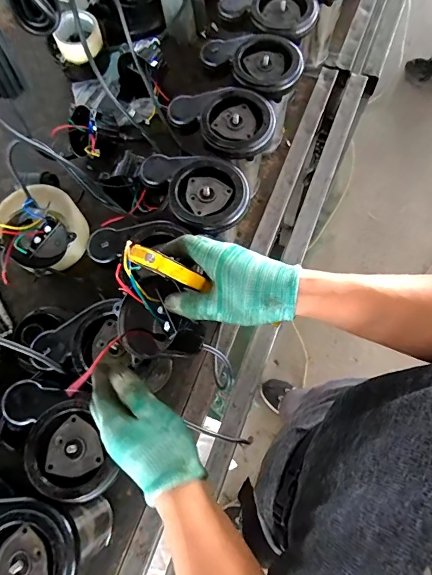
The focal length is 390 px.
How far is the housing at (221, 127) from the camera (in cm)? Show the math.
Edges: (176, 96), (268, 146)
Real span: about 16.3 cm
Span in pixels = sqrt((268 - 176)^2 + (146 - 96)^2) = 105 px
Depth = focal length * real span / span in pixels = 390 * 16.3 / 105 = 60.5 cm
